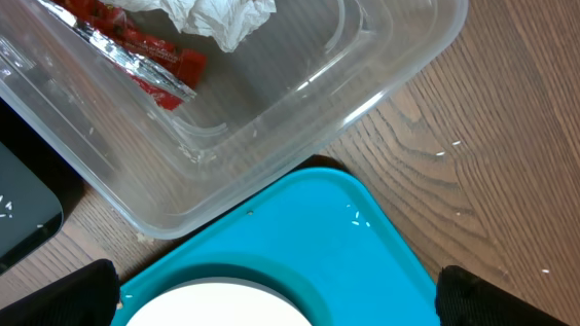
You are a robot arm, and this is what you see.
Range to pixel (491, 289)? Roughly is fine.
Depth: 8 cm.
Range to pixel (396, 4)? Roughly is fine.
Depth: 24 cm.
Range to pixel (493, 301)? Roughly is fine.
Depth: 7 cm.
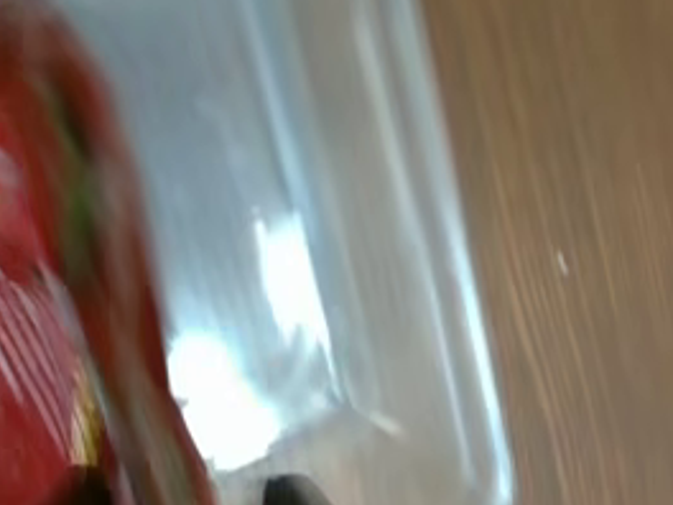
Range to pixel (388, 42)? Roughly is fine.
Depth: 34 cm.
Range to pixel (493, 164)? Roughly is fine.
Depth: 36 cm.
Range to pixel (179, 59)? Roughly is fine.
Depth: 31 cm.
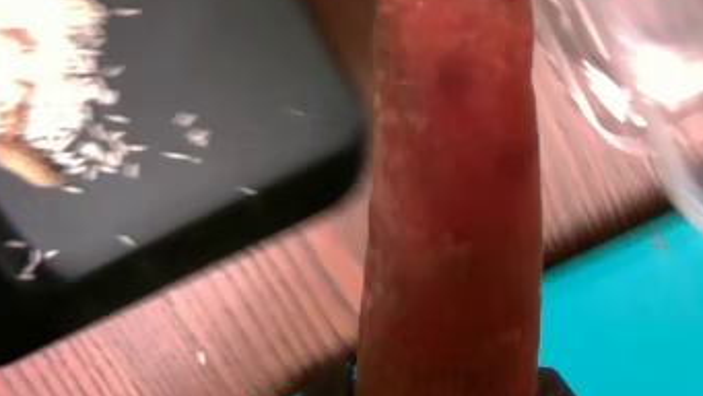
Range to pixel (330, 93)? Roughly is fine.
Depth: 25 cm.
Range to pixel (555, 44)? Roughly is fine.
Depth: 23 cm.
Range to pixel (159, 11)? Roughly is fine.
Depth: 25 cm.
